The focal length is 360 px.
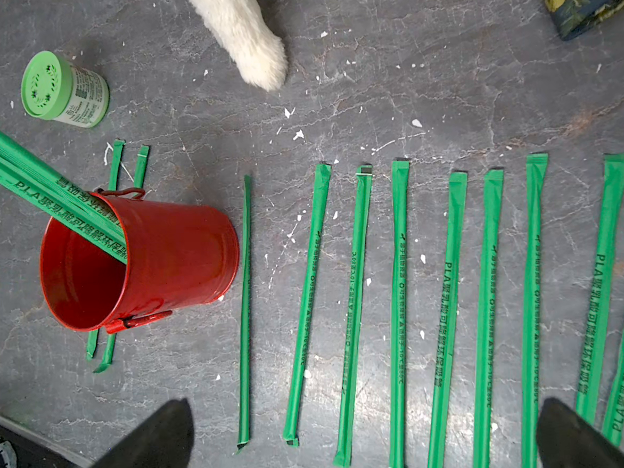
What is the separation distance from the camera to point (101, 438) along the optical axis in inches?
17.71

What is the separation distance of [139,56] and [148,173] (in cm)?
12.8

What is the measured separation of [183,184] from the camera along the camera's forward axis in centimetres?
40.1

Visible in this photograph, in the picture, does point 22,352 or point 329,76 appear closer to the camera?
point 329,76

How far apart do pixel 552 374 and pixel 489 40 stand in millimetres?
239

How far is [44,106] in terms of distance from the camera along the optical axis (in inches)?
16.87

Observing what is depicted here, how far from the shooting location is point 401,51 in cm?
29.0

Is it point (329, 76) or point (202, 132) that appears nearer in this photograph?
point (329, 76)

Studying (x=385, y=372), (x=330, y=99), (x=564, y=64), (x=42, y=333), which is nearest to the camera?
(x=564, y=64)

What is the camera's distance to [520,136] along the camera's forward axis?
0.805 ft

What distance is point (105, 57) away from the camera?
0.46 metres

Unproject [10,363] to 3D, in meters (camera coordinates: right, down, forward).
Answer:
(-0.371, 0.150, 0.532)

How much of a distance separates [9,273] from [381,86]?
20.96 inches

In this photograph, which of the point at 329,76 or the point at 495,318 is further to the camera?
the point at 329,76

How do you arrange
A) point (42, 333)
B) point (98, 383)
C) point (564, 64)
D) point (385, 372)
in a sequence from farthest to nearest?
point (42, 333) > point (98, 383) > point (385, 372) > point (564, 64)

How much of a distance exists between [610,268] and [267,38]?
32.2 cm

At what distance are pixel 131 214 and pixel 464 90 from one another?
26.7 centimetres

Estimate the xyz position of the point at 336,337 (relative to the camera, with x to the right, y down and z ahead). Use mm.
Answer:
(24, 83, 316)

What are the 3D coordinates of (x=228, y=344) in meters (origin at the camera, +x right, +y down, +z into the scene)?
(-0.076, 0.098, 0.370)

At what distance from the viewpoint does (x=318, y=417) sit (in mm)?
325

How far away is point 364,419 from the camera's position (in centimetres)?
30.4

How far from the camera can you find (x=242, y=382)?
1.169 feet

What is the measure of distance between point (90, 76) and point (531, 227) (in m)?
0.48
